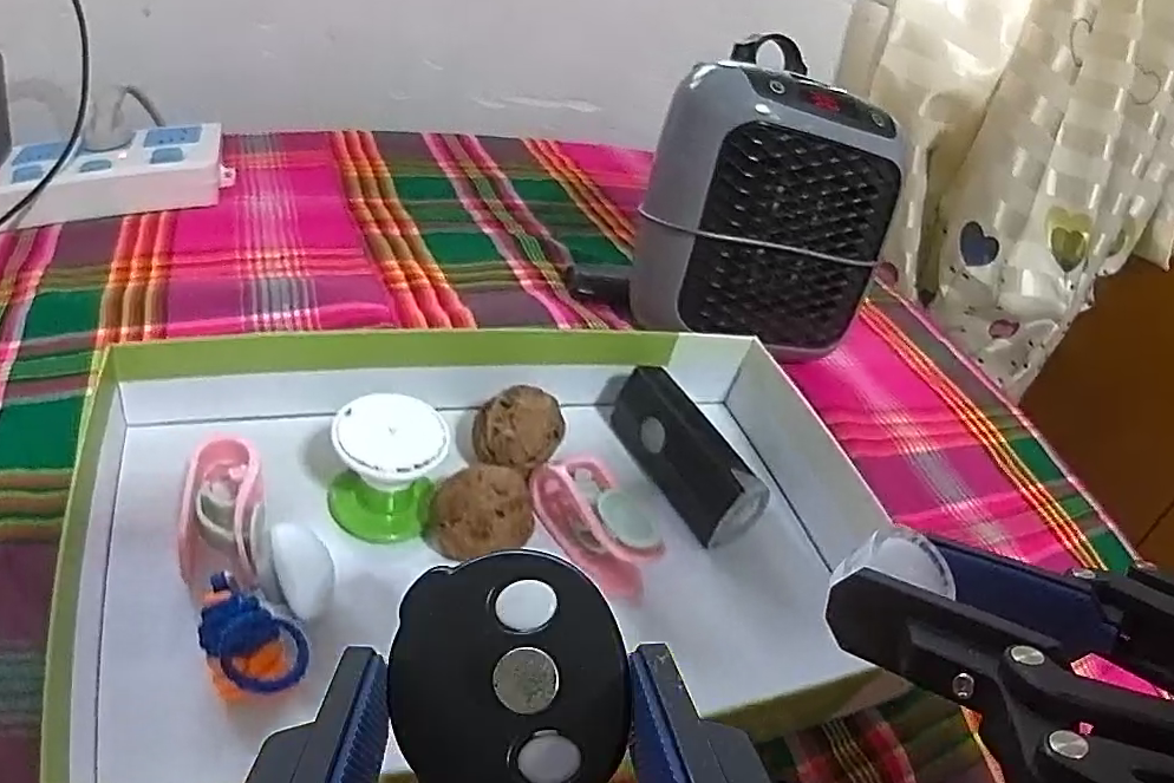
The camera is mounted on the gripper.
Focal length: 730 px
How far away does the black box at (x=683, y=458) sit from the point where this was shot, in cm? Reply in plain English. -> Looking through the camera, the black box at (x=683, y=458) is about 23.9cm away.
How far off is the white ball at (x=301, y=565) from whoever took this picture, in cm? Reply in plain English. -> The camera sees the white ball at (x=301, y=565) at a depth of 17.9cm.
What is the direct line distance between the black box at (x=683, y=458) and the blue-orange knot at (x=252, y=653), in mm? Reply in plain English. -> A straight line from the black box at (x=683, y=458) to the blue-orange knot at (x=252, y=653) would be 150mm long.
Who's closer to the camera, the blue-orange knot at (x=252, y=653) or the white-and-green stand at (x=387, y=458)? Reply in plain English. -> From the camera's viewpoint, the closer of the blue-orange knot at (x=252, y=653) and the white-and-green stand at (x=387, y=458) is the blue-orange knot.
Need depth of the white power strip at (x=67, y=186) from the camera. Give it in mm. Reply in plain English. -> The distance from the camera to the white power strip at (x=67, y=186) is 312mm.
